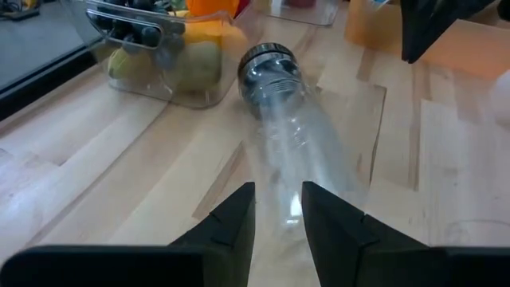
[request] From where the fingers are now, what move reaches the black lid at (264, 48)? Give all three directions. Answer in a sentence.
[reply] To land the fingertips on the black lid at (264, 48), translate the gripper 3 mm left, 59 mm up and 186 mm forward.
